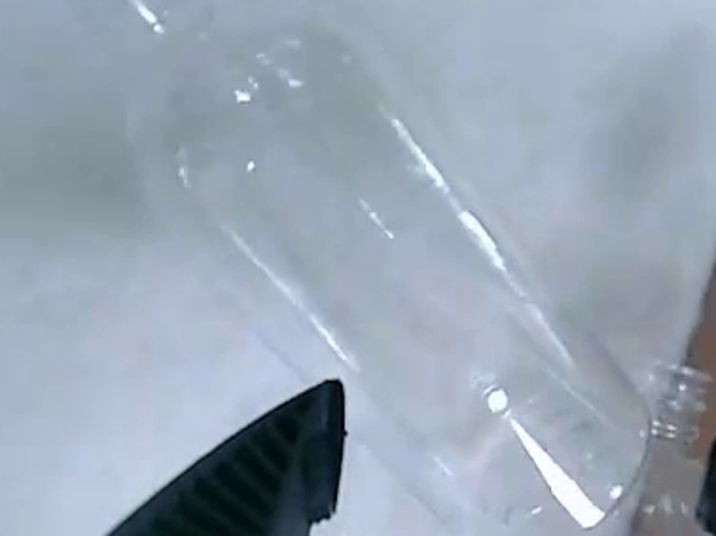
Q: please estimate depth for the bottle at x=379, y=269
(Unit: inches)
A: 6.9 inches
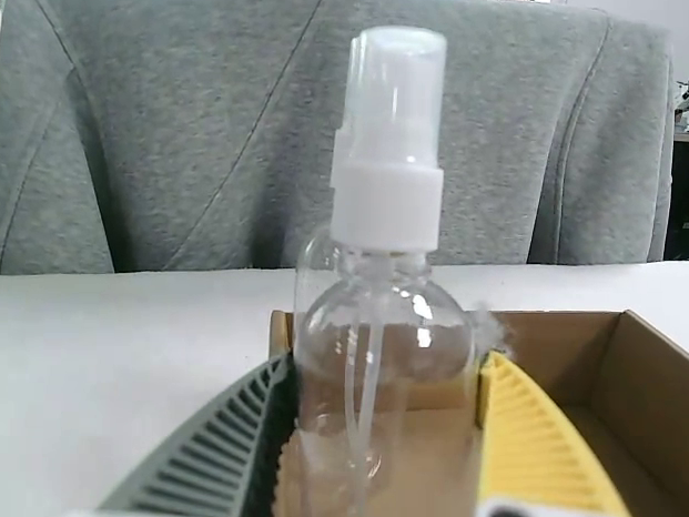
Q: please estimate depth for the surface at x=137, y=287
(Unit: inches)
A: 14.1 inches
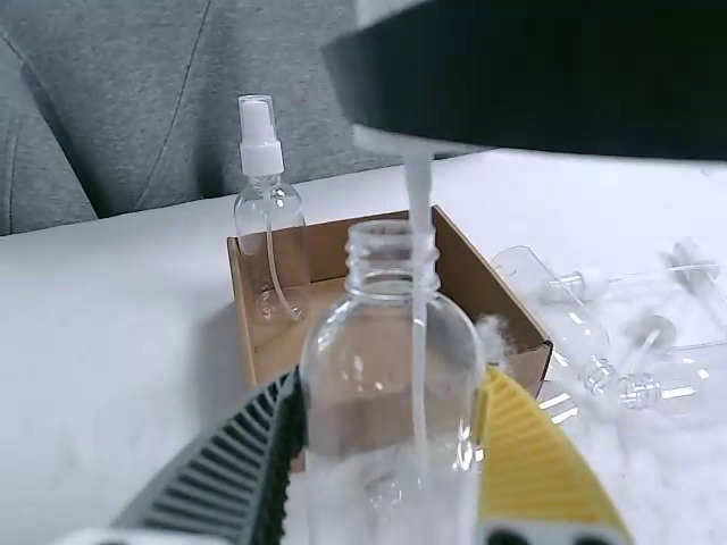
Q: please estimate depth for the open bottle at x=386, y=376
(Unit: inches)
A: 4.2 inches
